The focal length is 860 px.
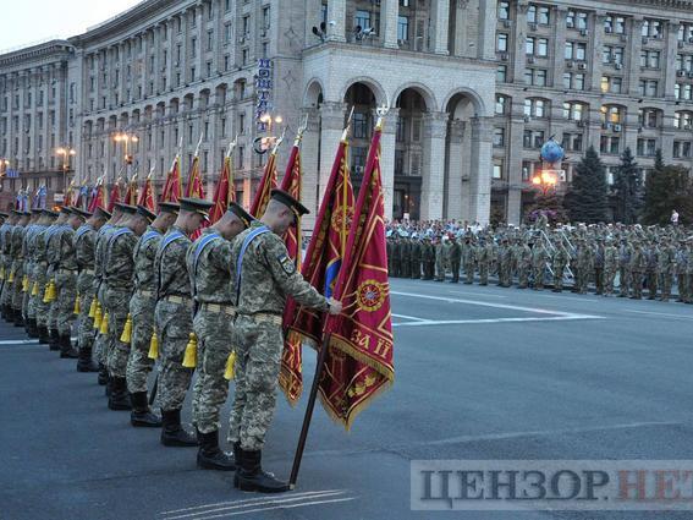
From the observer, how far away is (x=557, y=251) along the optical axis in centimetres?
2811

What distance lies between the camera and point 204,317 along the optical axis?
259 inches

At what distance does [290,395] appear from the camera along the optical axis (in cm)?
695

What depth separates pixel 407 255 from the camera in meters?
34.2

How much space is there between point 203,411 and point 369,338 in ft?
4.53

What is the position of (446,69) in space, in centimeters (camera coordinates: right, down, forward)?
(689, -1311, 5929)

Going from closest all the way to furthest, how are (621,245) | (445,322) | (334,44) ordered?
(445,322)
(621,245)
(334,44)

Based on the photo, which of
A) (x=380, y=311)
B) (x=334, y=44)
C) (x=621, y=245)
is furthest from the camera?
(x=334, y=44)

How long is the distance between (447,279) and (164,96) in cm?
4757

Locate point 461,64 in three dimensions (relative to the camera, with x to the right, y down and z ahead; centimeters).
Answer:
(798, -1358, 5988)

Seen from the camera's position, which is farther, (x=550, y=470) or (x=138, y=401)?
(x=138, y=401)

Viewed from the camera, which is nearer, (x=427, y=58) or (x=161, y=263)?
(x=161, y=263)

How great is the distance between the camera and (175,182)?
34.4 feet

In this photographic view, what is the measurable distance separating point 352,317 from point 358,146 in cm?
5563

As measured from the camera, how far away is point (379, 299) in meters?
6.35

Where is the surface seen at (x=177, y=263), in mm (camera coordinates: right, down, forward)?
(-1433, 31, 7313)

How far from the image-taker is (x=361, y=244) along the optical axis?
6.40 meters

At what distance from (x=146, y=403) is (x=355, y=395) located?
2.41 meters

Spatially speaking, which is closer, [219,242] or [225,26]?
[219,242]

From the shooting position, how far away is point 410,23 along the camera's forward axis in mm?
62211

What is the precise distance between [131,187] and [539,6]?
219ft

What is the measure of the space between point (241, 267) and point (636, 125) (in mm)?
74462

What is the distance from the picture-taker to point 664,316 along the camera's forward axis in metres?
18.5
